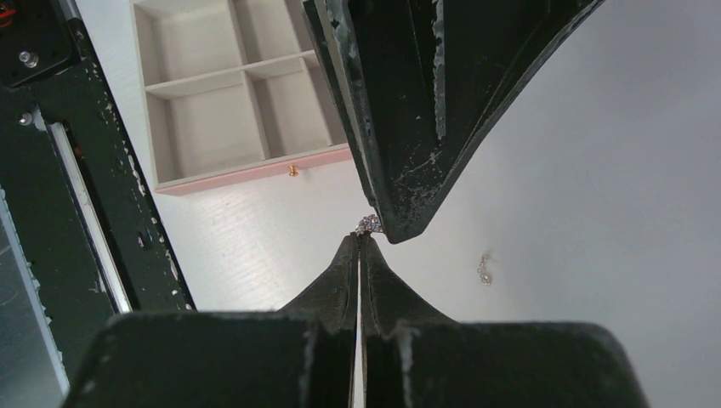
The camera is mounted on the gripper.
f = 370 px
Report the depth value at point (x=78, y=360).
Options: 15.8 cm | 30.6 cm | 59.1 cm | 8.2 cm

30.6 cm

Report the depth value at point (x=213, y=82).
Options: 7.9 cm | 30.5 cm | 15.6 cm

30.5 cm

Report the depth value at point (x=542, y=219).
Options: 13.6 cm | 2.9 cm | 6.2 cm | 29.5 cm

29.5 cm

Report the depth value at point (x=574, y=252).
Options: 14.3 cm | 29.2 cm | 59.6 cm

29.2 cm

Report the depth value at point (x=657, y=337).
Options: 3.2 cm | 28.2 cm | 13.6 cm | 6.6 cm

28.2 cm

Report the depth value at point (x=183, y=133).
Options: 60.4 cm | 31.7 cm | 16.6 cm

31.7 cm

